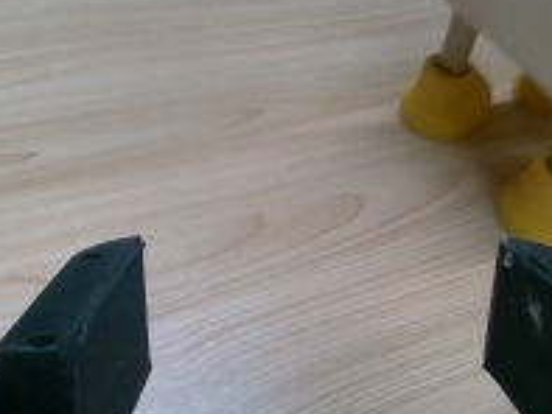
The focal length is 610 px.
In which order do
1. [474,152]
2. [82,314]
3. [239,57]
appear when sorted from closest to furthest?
[82,314] → [474,152] → [239,57]

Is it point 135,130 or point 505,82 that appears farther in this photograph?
point 505,82

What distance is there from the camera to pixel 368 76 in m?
0.307

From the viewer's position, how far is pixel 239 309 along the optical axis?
0.201m

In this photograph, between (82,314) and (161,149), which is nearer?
(82,314)

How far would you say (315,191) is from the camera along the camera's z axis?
0.245 m

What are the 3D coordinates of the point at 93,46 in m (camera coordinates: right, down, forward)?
(-0.088, -0.077, 0.296)

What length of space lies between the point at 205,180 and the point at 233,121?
4.0 centimetres

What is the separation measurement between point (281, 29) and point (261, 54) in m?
0.028

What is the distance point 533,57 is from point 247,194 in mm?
110

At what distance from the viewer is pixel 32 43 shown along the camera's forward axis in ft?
0.954

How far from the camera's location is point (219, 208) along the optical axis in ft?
0.761

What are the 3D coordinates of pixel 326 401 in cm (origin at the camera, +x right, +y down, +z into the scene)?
(1.5, 5.9, 18.1)

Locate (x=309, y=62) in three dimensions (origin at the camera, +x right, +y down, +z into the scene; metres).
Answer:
(0.016, -0.071, 0.309)

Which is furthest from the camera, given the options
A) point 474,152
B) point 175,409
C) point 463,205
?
point 474,152

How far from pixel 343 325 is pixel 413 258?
43 millimetres

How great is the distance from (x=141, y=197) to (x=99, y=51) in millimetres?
100

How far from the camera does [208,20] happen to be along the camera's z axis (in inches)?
12.80

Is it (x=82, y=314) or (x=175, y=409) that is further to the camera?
(x=175, y=409)

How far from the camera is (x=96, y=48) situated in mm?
294

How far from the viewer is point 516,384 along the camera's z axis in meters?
0.092

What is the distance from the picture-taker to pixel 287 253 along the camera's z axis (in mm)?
221

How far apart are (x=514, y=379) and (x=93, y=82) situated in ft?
0.767
